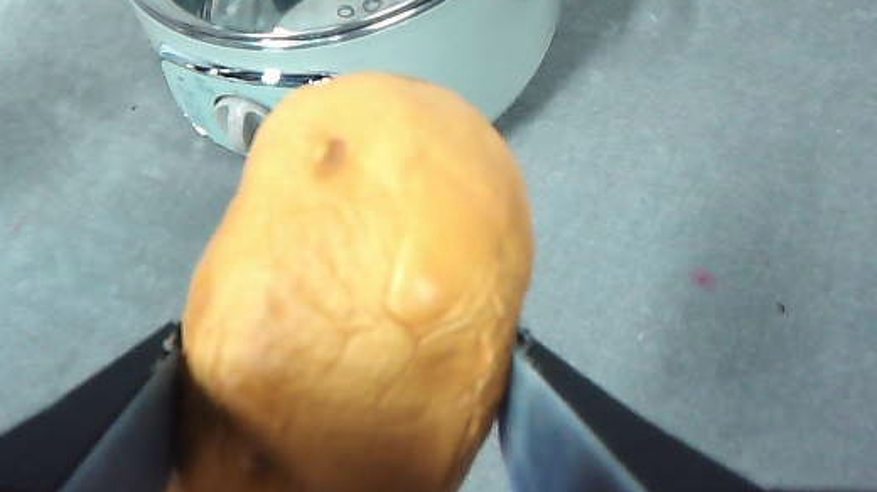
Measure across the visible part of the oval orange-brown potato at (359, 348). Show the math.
Actual size ≈ 4.8 cm
Edge pixels: (187, 310), (504, 380)
Size in the image = √((504 - 187)² + (380 - 310)²) = 325 px
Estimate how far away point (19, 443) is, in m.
0.087
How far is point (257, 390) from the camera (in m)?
0.103
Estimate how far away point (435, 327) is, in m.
0.102
